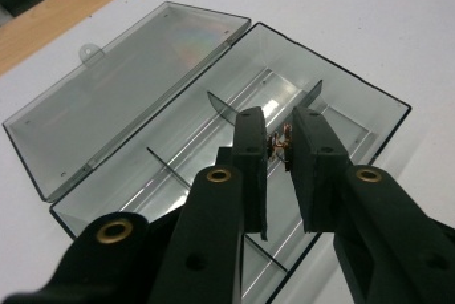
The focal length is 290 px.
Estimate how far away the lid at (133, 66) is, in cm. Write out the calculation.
Actual span: about 21.0 cm
Opposite edges: (24, 165), (198, 8)
Apparent span = sqrt((198 - 24)^2 + (165 - 8)^2) = 234 px
Distance = focal length * actual span / apparent span = 290 * 21.0 / 234 = 26.0 cm
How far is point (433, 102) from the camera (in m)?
0.23
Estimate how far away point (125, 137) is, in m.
0.18
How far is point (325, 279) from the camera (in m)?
0.18
